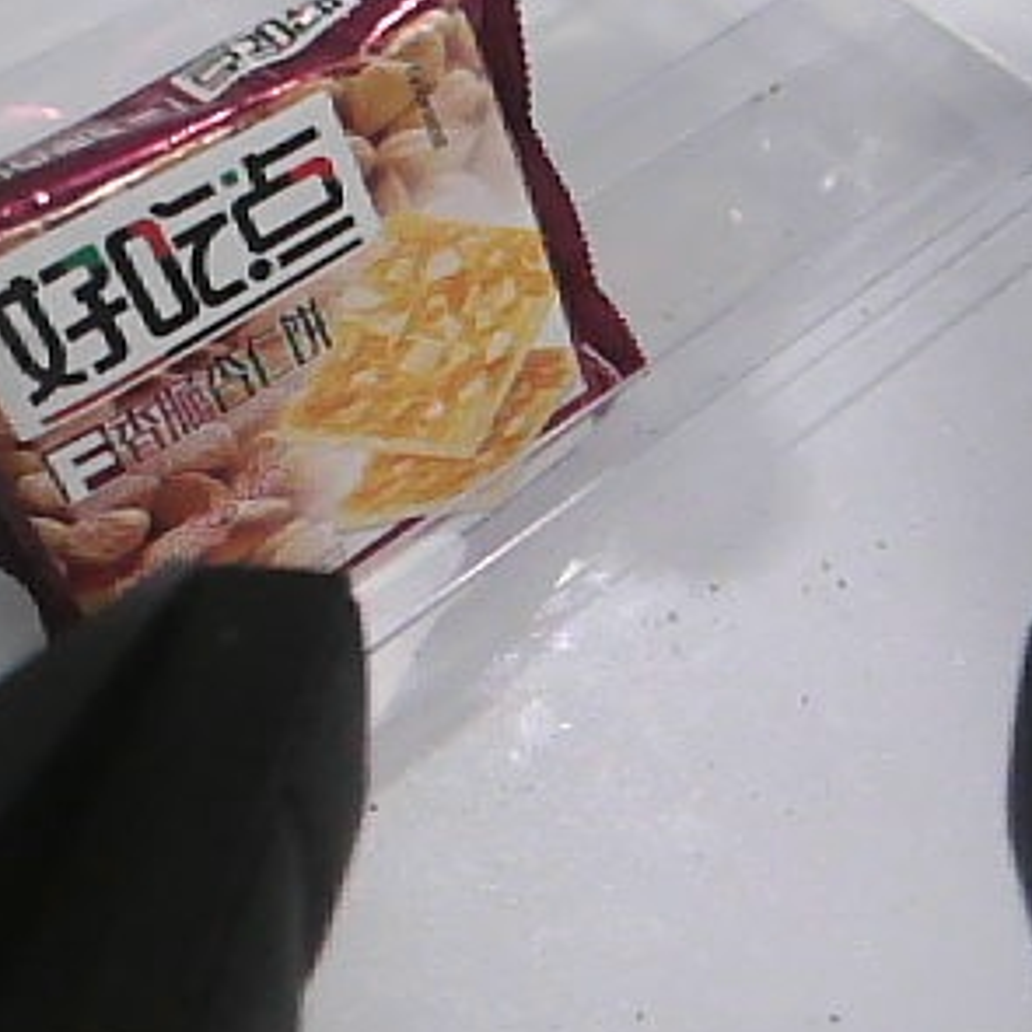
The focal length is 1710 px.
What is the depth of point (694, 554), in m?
0.407
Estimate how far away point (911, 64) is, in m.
0.517
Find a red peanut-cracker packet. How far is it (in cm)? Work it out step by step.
Pixel: (267, 313)
Opposite edges: (136, 92), (374, 552)
Apparent span = sqrt((374 - 136)^2 + (552 - 92)^2) = 518 px
True span ≈ 11.2 cm
Distance from the camera = focal length * true span / apparent span = 1710 * 11.2 / 518 = 37.0 cm
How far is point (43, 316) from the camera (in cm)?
30.8
